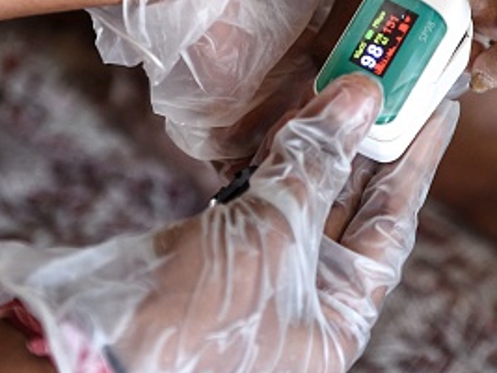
Any idea how wide the green panel on oximeter at (388,45) is?

Around 0.9 inches, I'd say.

